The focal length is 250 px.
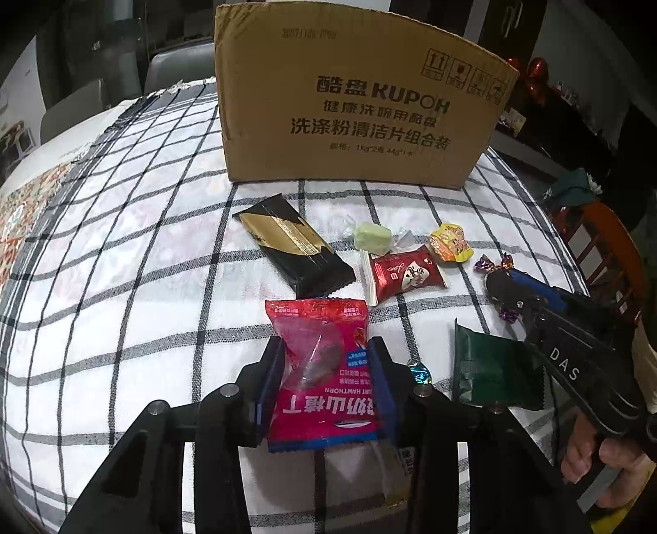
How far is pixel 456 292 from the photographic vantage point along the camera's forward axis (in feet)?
0.540

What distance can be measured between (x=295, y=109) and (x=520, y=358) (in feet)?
0.765

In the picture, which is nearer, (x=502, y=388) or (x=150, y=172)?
(x=502, y=388)

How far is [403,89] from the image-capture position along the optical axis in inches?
5.34

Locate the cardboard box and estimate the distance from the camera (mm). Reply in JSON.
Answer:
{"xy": [353, 103], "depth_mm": 145}

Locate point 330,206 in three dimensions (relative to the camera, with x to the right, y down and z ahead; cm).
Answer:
(0.4, -5.8, 19.4)

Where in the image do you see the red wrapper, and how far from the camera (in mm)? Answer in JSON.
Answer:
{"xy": [405, 277], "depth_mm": 144}

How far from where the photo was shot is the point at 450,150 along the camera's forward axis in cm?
18.6

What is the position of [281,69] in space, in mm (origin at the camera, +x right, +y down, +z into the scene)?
(-28, -132, 116)

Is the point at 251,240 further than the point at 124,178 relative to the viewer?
No

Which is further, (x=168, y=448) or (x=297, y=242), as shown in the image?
(x=297, y=242)

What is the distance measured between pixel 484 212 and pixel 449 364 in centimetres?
17.6

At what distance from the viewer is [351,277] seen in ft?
0.514

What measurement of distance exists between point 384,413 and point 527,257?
0.233m

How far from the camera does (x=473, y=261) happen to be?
0.601ft

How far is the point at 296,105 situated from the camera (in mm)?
143

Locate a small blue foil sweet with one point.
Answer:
[419,372]

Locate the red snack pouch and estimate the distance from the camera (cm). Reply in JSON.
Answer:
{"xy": [318, 337], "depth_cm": 11.5}

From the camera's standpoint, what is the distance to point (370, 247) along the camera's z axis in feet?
0.548

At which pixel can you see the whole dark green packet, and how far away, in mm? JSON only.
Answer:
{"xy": [495, 372], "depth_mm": 123}

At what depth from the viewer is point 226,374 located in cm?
12.0

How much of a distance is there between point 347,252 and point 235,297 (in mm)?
79
